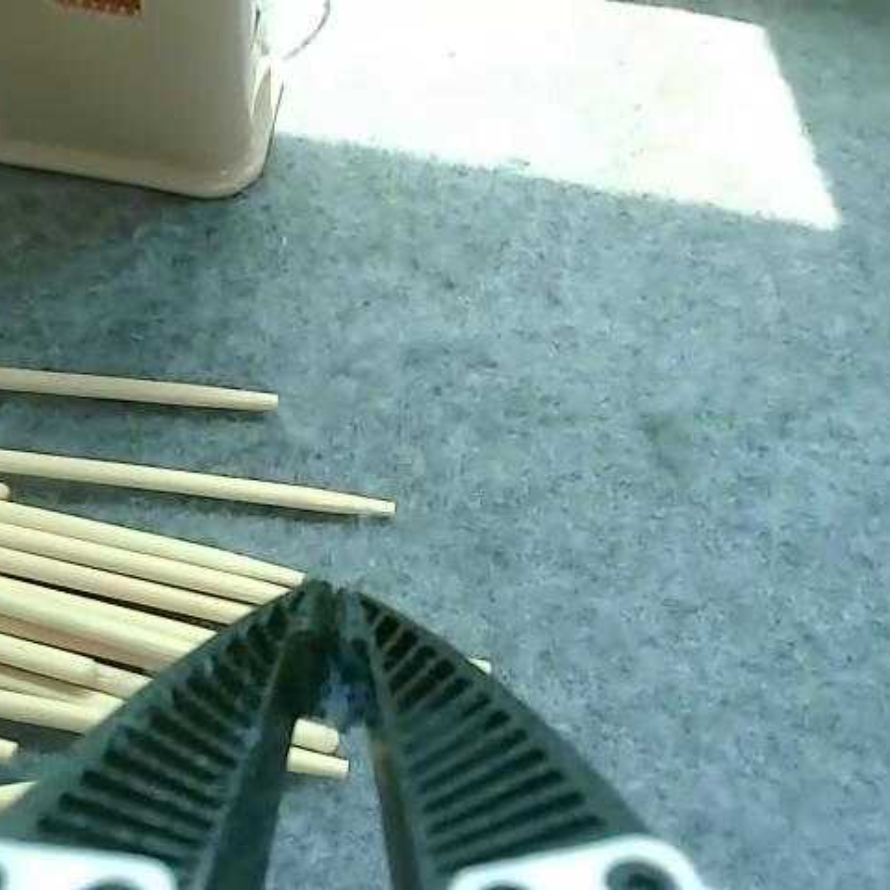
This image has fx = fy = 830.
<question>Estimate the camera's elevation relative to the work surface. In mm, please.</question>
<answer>about 199 millimeters</answer>
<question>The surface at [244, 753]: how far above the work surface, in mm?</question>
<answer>about 98 millimeters</answer>
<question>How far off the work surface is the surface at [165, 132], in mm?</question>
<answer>about 21 millimeters</answer>
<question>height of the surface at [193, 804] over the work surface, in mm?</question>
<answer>about 105 millimeters</answer>
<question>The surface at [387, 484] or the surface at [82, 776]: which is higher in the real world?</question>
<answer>the surface at [82, 776]</answer>
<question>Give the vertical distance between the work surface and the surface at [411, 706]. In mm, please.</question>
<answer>about 95 millimeters</answer>
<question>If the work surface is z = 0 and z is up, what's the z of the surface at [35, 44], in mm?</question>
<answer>about 43 millimeters</answer>
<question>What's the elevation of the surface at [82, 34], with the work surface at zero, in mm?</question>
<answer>about 49 millimeters</answer>
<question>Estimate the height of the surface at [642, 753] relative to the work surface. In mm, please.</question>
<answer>about 0 millimeters</answer>
